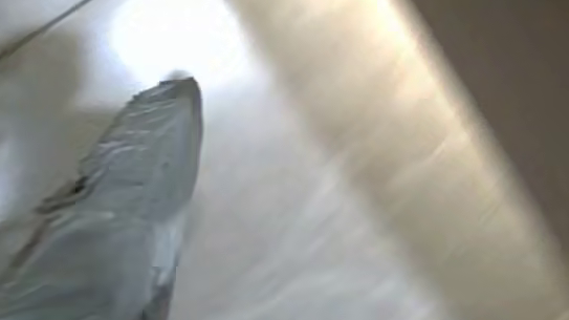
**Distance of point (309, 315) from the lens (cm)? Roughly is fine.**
It's roughly 69 cm from the lens.

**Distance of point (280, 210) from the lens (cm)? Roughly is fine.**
It's roughly 66 cm from the lens.

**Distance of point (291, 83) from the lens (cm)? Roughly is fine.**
It's roughly 64 cm from the lens.

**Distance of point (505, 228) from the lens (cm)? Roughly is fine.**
It's roughly 73 cm from the lens.

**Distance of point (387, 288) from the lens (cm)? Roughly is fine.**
It's roughly 71 cm from the lens.

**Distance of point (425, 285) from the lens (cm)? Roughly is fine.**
It's roughly 72 cm from the lens.

